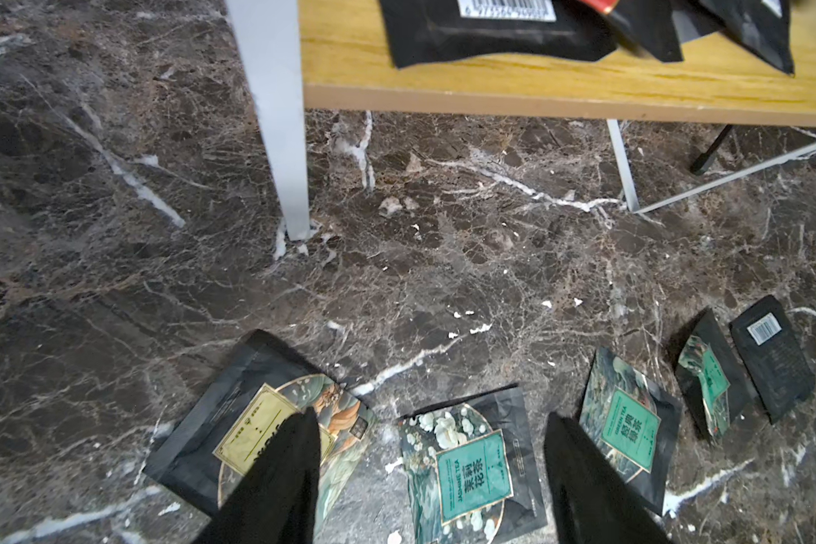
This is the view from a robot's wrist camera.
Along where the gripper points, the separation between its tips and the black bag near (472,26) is 6 cm.
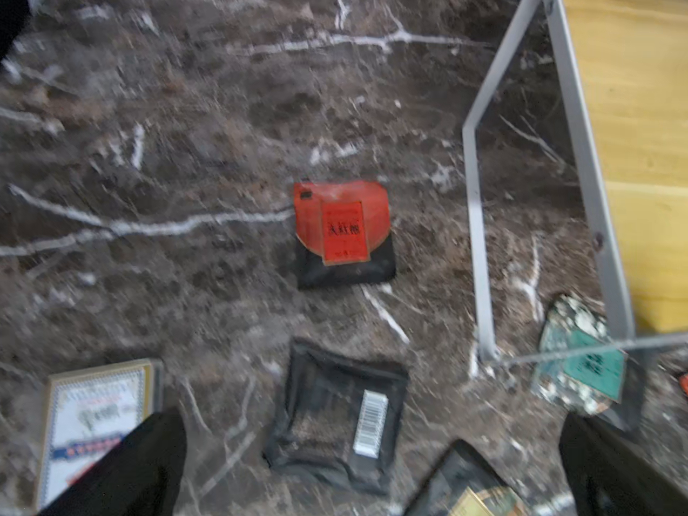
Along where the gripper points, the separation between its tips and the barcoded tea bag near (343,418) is 11 cm.
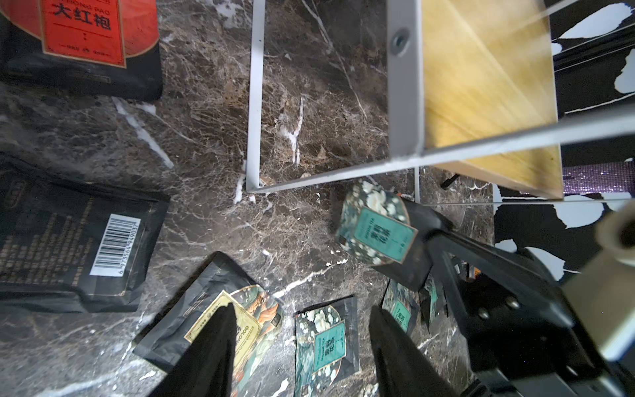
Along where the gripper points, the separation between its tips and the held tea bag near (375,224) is 10 cm.
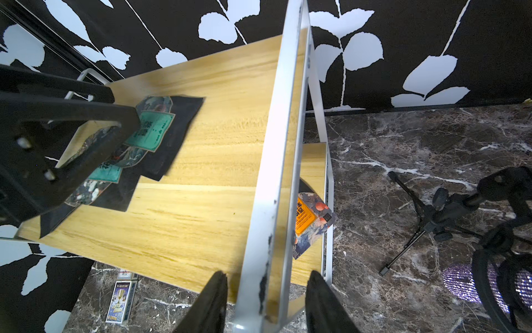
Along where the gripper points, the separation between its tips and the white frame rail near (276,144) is 3 cm.
